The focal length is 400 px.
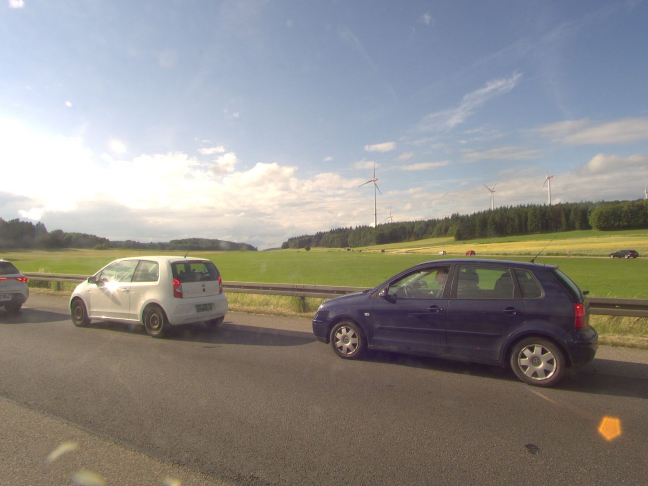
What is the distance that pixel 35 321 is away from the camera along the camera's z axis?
8.93 metres

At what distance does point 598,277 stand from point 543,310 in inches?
1729

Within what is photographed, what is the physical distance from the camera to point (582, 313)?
4559 millimetres

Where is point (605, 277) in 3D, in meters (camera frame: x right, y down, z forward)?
(27.83, 3.34, 40.08)

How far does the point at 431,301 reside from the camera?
6.75 m

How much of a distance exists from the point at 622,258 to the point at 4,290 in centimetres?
8430

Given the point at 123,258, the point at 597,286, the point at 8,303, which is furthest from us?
the point at 597,286

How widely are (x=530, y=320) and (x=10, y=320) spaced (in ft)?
34.6

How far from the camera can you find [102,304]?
8050 mm

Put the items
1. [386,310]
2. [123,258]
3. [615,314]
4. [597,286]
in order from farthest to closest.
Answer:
[597,286] > [123,258] > [615,314] > [386,310]

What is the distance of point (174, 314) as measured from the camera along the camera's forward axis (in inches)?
282

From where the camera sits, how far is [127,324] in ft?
28.5

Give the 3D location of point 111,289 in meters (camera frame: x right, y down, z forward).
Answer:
(-4.26, 0.90, 7.93)

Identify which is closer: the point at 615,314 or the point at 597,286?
the point at 615,314

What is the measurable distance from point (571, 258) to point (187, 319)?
89.5 m

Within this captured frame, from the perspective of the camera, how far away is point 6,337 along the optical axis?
281 inches

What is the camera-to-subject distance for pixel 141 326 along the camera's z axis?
8.38 meters

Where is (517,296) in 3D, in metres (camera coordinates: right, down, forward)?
(2.31, 0.62, 4.83)

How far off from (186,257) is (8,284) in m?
5.68

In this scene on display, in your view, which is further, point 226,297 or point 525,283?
point 226,297

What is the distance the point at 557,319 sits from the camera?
453 cm

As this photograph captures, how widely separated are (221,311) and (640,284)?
38557 millimetres

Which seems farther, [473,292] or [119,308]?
[119,308]
